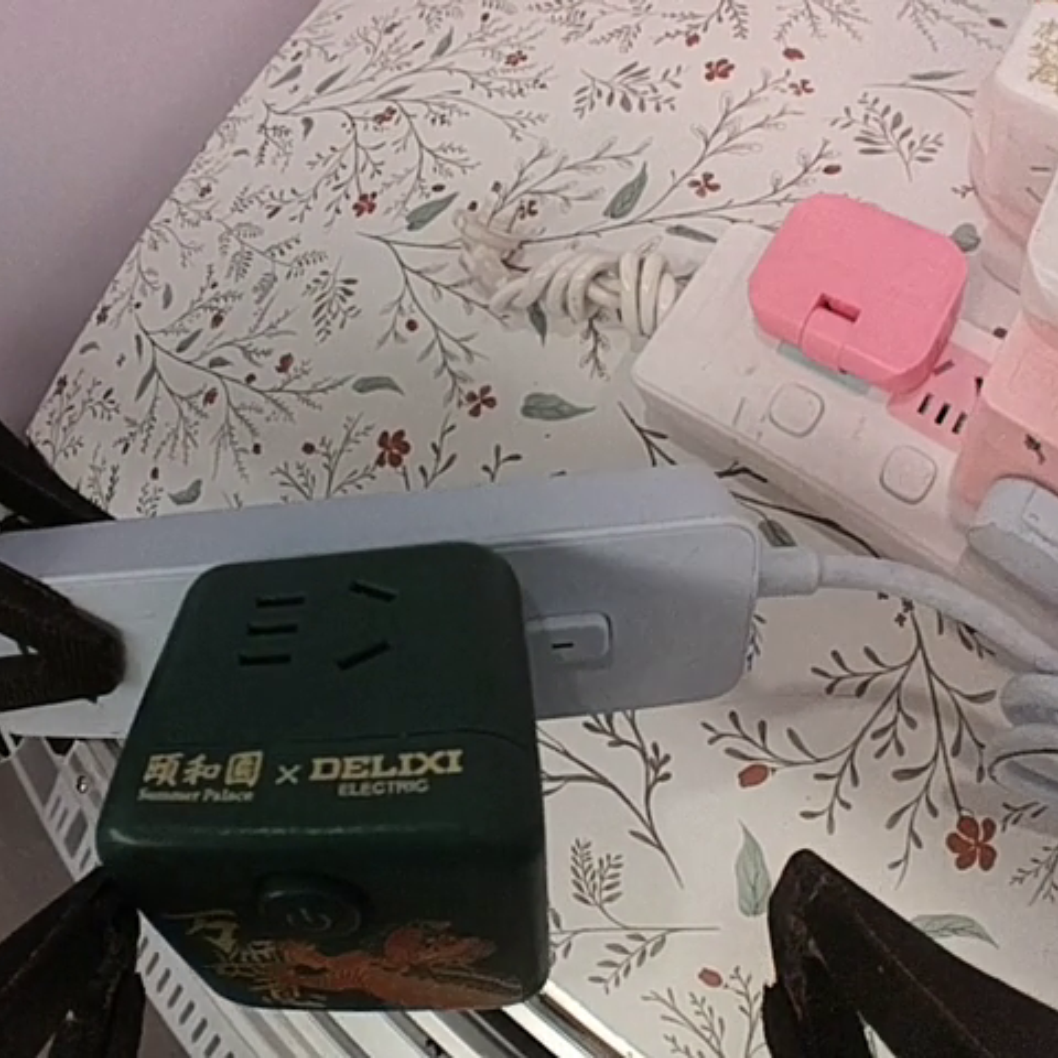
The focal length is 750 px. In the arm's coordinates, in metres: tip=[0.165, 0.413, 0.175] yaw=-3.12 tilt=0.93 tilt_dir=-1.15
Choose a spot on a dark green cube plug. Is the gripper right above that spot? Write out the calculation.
Dark green cube plug: pixel (320, 825)
Spot straight below the gripper: (453, 913)
Gap right in the image: about -0.002 m
Gap up in the image: about 0.012 m
Image right, in the arm's axes = (cos(yaw), sin(yaw)) = (cos(-3.12), sin(-3.12)) = (-1.000, -0.022)
Image up, in the arm's axes = (-sin(yaw), cos(yaw)) = (0.022, -1.000)
Move = gap right * image right + gap up * image up = -0.002 * (-1.000, -0.022) + 0.012 * (0.022, -1.000) = (0.002, -0.012) m
New position = tip + move = (0.165, 0.413) + (0.002, -0.012) = (0.167, 0.401) m
Distance to move = sqrt(0.002^2 + (-0.012)^2) = 0.012 m
Lined up (within 0.02 m)? 0.012 < 0.02, so yes
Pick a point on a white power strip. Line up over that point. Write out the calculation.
White power strip: pixel (860, 452)
Spot straight below the gripper: (453, 913)
Gap right in the image: about 0.077 m
Gap up in the image: about 0.110 m
Image right, in the arm's axes = (cos(yaw), sin(yaw)) = (cos(-3.12), sin(-3.12)) = (-1.000, -0.022)
Image up, in the arm's axes = (-sin(yaw), cos(yaw)) = (0.022, -1.000)
Move = gap right * image right + gap up * image up = 0.077 * (-1.000, -0.022) + 0.110 * (0.022, -1.000) = (-0.075, -0.112) m
New position = tip + move = (0.165, 0.413) + (-0.075, -0.112) = (0.090, 0.301) m
Distance to move = sqrt((-0.075)^2 + (-0.112)^2) = 0.135 m
Lined up before the move (within 0.02 m)? 0.135 >= 0.02, so no
